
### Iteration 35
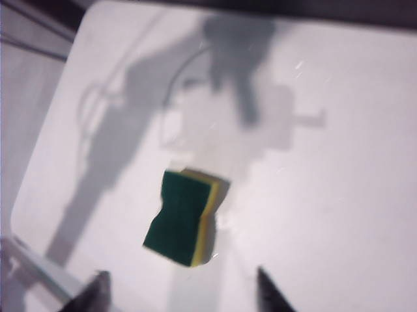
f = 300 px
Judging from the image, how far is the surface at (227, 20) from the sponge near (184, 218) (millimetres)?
about 272 mm
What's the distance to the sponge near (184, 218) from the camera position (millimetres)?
about 350 mm
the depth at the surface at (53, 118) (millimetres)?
about 548 mm
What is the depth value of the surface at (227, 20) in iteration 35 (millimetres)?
about 408 mm

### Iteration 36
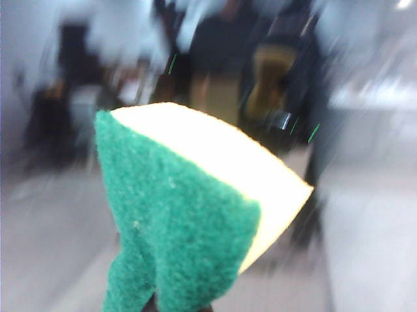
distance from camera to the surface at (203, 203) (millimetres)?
about 88 mm
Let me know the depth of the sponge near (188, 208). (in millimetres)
about 89 mm
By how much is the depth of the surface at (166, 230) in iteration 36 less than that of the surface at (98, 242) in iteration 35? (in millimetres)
360 mm

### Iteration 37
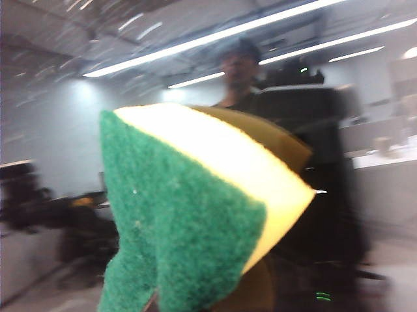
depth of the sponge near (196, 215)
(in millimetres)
about 83 mm
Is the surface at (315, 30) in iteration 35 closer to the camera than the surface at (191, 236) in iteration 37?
nope

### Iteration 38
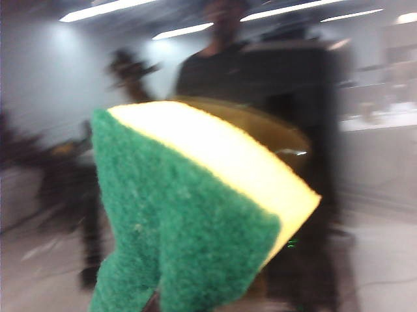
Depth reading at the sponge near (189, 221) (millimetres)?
about 85 mm
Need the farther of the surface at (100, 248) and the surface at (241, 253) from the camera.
the surface at (100, 248)
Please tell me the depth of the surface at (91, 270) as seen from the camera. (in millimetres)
about 916 mm

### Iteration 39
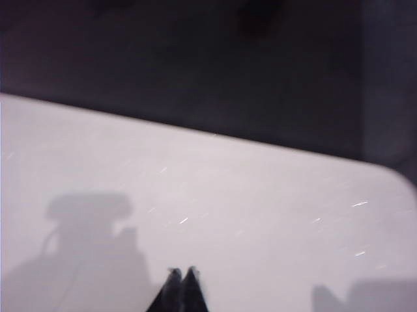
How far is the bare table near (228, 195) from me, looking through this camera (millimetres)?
about 353 mm
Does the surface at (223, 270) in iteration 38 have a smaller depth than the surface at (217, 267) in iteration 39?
yep
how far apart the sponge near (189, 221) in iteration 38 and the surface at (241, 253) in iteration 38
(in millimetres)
about 17 mm
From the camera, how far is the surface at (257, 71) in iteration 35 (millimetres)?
about 377 mm
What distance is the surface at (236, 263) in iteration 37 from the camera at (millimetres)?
about 83 mm
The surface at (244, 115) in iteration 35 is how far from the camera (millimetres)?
about 376 mm
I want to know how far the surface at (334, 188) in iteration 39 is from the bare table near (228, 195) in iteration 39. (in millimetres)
about 128 mm
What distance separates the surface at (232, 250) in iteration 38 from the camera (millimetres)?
about 84 mm
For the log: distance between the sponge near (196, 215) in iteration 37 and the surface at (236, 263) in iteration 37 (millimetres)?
about 17 mm
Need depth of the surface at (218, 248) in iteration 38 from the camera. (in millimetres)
about 84 mm
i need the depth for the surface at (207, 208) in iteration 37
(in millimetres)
about 82 mm
